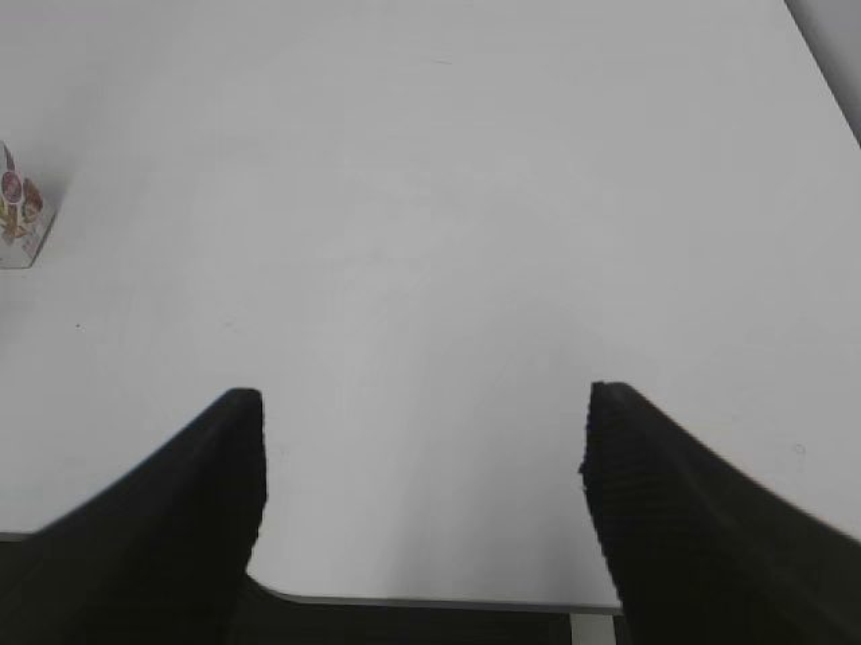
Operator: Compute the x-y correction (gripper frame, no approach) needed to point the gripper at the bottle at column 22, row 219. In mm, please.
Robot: 241 millimetres left / 51 millimetres down.
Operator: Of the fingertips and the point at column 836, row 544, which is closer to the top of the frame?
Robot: The fingertips.
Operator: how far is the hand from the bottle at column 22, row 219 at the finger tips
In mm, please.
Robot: 385 millimetres.
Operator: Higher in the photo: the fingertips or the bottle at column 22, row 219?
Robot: The bottle at column 22, row 219.
